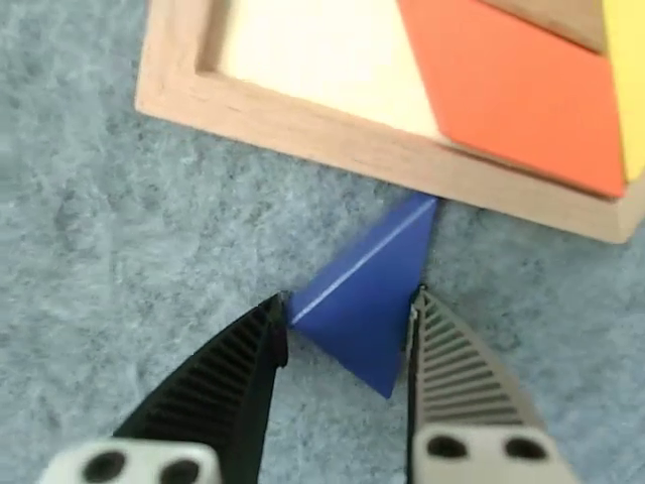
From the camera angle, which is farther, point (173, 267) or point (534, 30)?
point (173, 267)

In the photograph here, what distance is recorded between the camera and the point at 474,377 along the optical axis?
0.299ft

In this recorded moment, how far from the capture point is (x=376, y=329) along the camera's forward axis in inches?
4.73

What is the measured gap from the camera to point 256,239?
112mm

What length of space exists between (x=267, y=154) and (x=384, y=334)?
5.6 cm

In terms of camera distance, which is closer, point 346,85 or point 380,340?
point 346,85

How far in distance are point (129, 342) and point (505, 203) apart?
10.1cm

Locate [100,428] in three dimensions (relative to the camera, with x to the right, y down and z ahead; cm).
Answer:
(-6.4, 5.3, 13.1)

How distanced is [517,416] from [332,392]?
69 mm

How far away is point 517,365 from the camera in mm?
146

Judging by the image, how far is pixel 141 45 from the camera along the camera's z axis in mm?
88

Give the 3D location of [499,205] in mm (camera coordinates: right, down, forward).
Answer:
(42, -9, 107)

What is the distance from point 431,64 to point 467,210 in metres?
0.040

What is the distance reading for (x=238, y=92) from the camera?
88 mm

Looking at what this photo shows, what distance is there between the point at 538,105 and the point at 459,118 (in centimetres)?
1.7

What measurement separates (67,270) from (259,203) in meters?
0.048

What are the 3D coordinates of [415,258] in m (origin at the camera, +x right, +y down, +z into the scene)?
(0.023, 0.004, 0.112)

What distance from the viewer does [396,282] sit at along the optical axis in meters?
0.114

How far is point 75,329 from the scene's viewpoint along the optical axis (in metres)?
0.115

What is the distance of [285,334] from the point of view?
0.116 metres
